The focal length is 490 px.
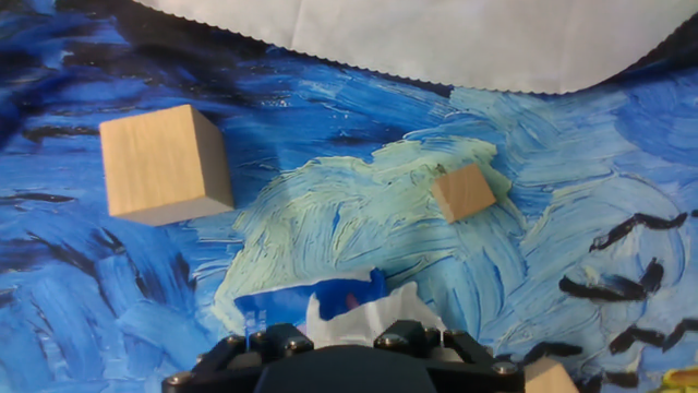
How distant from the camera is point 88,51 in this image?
1.209ft

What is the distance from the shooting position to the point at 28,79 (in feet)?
1.201

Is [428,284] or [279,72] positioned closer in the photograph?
[428,284]

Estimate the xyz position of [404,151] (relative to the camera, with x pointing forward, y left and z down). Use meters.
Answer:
(0.348, -0.036, -0.029)

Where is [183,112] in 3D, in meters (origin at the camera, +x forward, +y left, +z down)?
(0.302, 0.103, -0.048)

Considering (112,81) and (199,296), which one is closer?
(199,296)

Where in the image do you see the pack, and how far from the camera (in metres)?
(277, 309), 0.298 metres

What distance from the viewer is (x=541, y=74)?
352 millimetres

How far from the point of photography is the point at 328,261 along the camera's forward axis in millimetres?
336

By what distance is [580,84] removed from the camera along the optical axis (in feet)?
1.142

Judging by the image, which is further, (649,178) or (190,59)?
(190,59)

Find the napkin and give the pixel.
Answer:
(365,314)

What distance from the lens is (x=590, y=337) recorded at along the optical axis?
321mm

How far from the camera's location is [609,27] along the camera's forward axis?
0.351 meters

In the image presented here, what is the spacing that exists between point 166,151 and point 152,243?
0.080 meters

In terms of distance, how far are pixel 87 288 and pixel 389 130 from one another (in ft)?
0.773

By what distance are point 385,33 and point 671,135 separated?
21.2cm

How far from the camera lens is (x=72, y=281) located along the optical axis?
340 mm

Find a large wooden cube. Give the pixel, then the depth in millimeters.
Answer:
(164, 164), 296 millimeters
